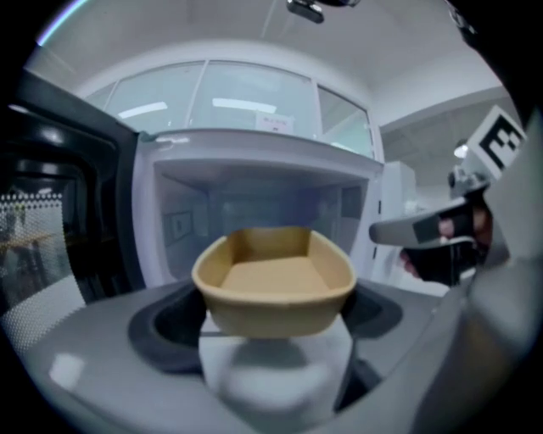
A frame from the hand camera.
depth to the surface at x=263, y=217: 40.6 cm
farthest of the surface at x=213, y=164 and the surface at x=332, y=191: the surface at x=332, y=191
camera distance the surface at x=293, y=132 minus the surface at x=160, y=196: 82.7 cm
